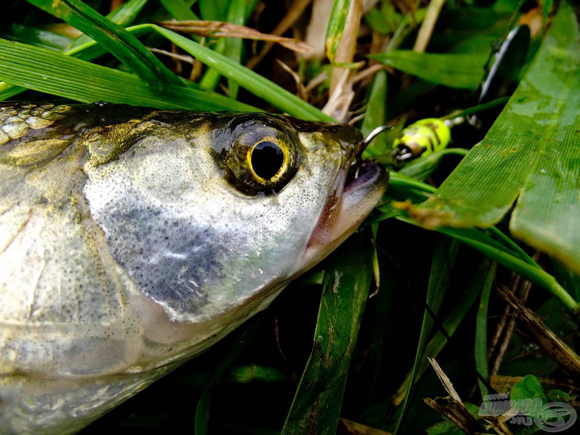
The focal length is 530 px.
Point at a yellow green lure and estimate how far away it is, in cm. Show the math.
Location: (422, 138)
Endpoints: (393, 151), (450, 126)
Apparent size = sqrt((450 - 393)^2 + (151 - 126)^2) = 62 px
Physical size ≈ 1.4 cm
Distance = focal length * physical size / apparent size = 530 * 1.4 / 62 = 12.0 cm
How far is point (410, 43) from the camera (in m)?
0.146
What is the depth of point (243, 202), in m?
0.085
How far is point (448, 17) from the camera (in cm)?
14.6
